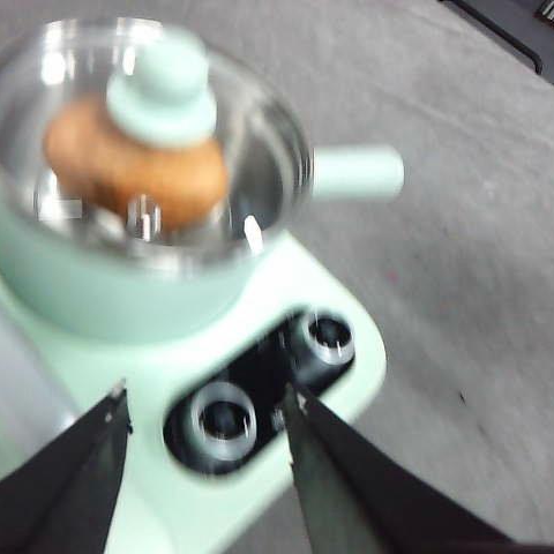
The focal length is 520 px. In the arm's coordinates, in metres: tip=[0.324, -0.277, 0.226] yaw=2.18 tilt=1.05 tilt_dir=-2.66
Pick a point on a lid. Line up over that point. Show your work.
Lid: pixel (163, 94)
Where the gripper would land: (150, 524)
Error right in the image ~ -0.017 m (measured in the arm's xy plane; from this camera angle, the point appears right of the landing spot)
Error up in the image ~ 0.145 m
Image right, in the arm's axes = (cos(yaw), sin(yaw)) = (cos(2.18), sin(2.18)) = (-0.572, 0.820)
Image up, in the arm's axes = (-sin(yaw), cos(yaw)) = (-0.820, -0.572)
Move = error right * image right + error up * image up = -0.017 * (-0.572, 0.820) + 0.145 * (-0.820, -0.572) = (-0.109, -0.097) m
Goal = tip + move = (0.324, -0.277) + (-0.109, -0.097) = (0.215, -0.374) m
Distance to move = sqrt((-0.109)**2 + (-0.097)**2) = 0.146 m
Lined up before moving (within 0.02 m)? 0.146 >= 0.02, so no
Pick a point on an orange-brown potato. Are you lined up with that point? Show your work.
Orange-brown potato: pixel (133, 161)
Where the gripper would land: (150, 524)
Error right in the image ~ -0.027 m
Error up in the image ~ 0.145 m
Image right, in the arm's axes = (cos(yaw), sin(yaw)) = (cos(2.18), sin(2.18)) = (-0.572, 0.820)
Image up, in the arm's axes = (-sin(yaw), cos(yaw)) = (-0.820, -0.572)
Move = error right * image right + error up * image up = -0.027 * (-0.572, 0.820) + 0.145 * (-0.820, -0.572) = (-0.103, -0.105) m
Goal = tip + move = (0.324, -0.277) + (-0.103, -0.105) = (0.221, -0.382) m
Distance to move = sqrt((-0.103)**2 + (-0.105)**2) = 0.147 m
Lined up (within 0.02 m)? 0.147 >= 0.02, so no
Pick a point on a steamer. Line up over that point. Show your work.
Steamer: pixel (107, 277)
Where the gripper would land: (150, 524)
Error right in the image ~ -0.030 m
Error up in the image ~ 0.083 m
Image right, in the arm's axes = (cos(yaw), sin(yaw)) = (cos(2.18), sin(2.18)) = (-0.572, 0.820)
Image up, in the arm's axes = (-sin(yaw), cos(yaw)) = (-0.820, -0.572)
Move = error right * image right + error up * image up = -0.030 * (-0.572, 0.820) + 0.083 * (-0.820, -0.572) = (-0.051, -0.072) m
Goal = tip + move = (0.324, -0.277) + (-0.051, -0.072) = (0.273, -0.349) m
Distance to move = sqrt((-0.051)**2 + (-0.072)**2) = 0.088 m
Lined up before moving (within 0.02 m)? 0.088 >= 0.02, so no
